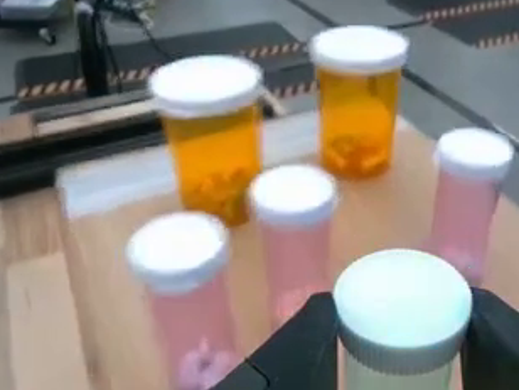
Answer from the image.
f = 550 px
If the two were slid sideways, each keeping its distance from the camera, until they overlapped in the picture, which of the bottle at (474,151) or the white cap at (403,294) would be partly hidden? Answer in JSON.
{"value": "the bottle"}

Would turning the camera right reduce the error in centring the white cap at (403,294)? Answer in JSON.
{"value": "yes"}

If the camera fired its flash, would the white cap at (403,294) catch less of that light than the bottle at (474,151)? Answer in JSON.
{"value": "no"}

